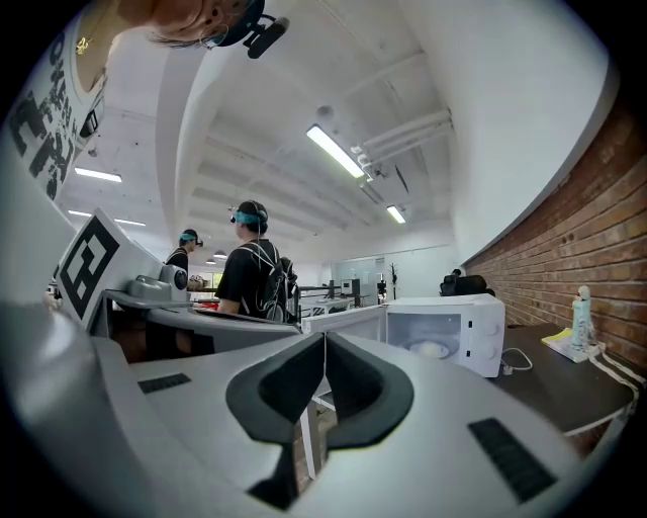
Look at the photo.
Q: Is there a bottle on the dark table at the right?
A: Yes, there is a bottle on the dark table.
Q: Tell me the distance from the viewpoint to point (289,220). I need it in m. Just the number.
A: 4.99
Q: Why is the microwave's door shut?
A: The microwave's door isn't shut; it is open.
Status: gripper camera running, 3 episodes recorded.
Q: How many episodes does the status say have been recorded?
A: The status says 3 episodes have been recorded.
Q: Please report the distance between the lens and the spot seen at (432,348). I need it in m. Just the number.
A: 0.47
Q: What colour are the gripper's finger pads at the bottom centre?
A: Black
